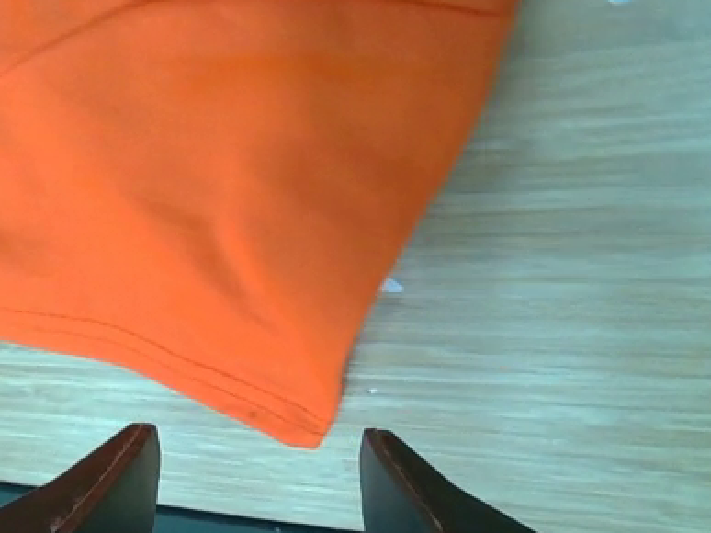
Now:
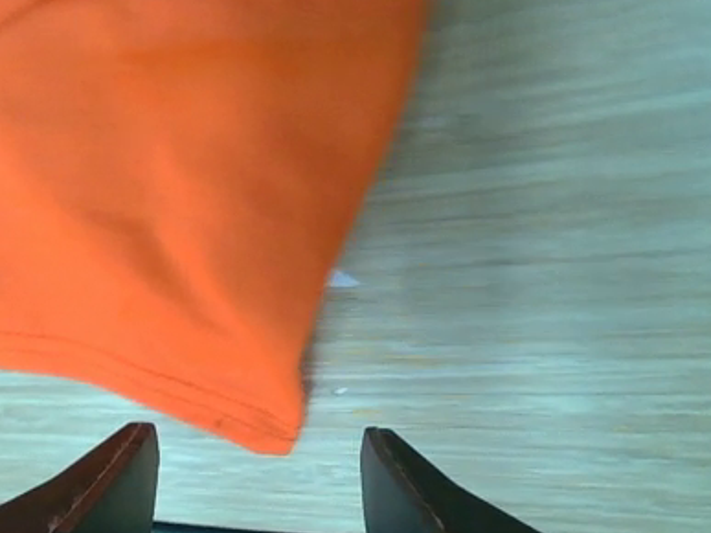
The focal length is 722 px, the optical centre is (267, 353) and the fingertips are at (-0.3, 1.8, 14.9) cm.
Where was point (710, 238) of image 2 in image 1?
out of view
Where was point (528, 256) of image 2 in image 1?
[570, 275]
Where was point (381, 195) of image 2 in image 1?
[439, 209]
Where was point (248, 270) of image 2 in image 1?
[302, 272]
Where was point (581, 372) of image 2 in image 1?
[607, 386]
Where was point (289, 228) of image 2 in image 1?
[348, 235]
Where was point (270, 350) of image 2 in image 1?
[314, 348]
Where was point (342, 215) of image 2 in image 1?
[401, 227]
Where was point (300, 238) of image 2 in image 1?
[357, 245]
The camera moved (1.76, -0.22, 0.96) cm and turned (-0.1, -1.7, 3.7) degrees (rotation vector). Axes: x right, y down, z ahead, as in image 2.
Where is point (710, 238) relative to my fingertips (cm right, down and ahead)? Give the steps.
In image 1: out of view, so can't triangulate
Depth by eye ≈ 14.0 cm
Right of the camera = (x - centre x) · depth / focal length = (710 - 267) · 14.0 / 722 = 8.6 cm
Down from the camera = (y - centre y) · depth / focal length = (238 - 353) · 14.0 / 722 = -2.2 cm
From the fingertips = (right, down, depth) - fingertips = (8.6, -2.2, 14.0) - (-0.3, 1.8, 14.9) = (8.9, -4.0, -0.9) cm
If I closed now, would that point be between the fingertips? no
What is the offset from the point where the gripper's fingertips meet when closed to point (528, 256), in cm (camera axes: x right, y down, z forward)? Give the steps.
In image 1: (570, 275)
Lens distortion: small
Corrected for the turn = (570, 275) rotated by (0.1, 1.7, -3.7) degrees = (590, 252)
Disparity in x = 590 - 528 = 62 px
Pixels from centre = 590 - 267 = 323 px
Depth = (focal length · move right - pixels from centre · move ahead) / disparity = (722 · 1.76 - 323 · 0.96) / 62 = (1270.72 - 310.08) / 62 = 960.64 / 62 = 15.5 cm
Right of the camera = (x - centre x) · depth / focal length = (528 - 267) · 15.5 / 722 = 5.6 cm
Down from the camera = (y - centre y) · depth / focal length = (256 - 353) · 15.5 / 722 = -2.1 cm
From the fingertips = (right, down, depth) - fingertips = (5.6, -2.1, 15.5) - (-0.3, 1.8, 14.9) = (5.9, -3.9, 0.6) cm
If I closed now, would that point be between the fingertips? no
